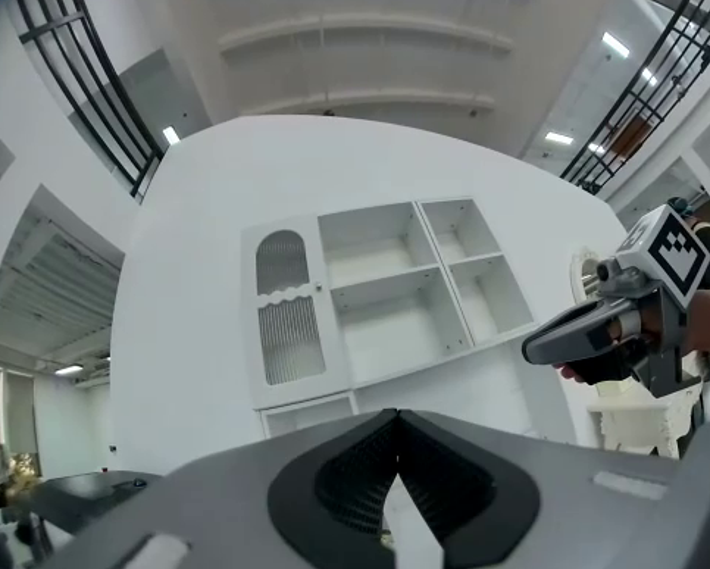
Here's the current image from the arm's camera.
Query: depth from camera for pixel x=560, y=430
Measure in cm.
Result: 51.2 centimetres.
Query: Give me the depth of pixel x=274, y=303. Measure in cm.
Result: 69.6 centimetres.
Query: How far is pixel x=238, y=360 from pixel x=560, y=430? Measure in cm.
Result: 133.8 centimetres.
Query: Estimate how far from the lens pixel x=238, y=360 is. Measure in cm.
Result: 87.3 centimetres.
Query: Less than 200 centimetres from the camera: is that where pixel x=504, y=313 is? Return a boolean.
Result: True
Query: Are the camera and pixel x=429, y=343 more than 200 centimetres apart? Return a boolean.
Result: False
